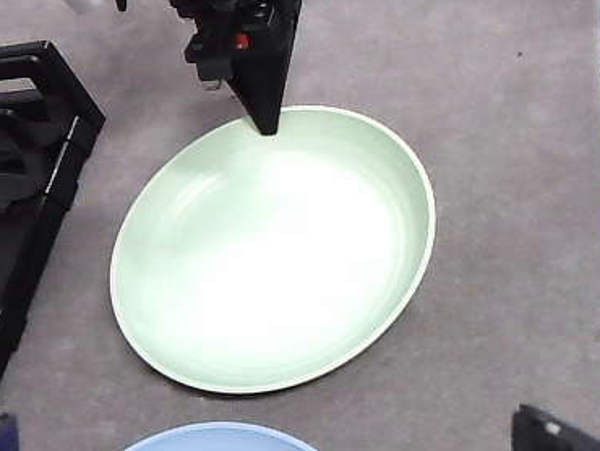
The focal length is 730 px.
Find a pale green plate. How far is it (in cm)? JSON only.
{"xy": [271, 255], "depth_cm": 45.1}
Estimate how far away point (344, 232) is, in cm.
44.2
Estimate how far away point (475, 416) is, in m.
0.362
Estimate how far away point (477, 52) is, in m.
0.484
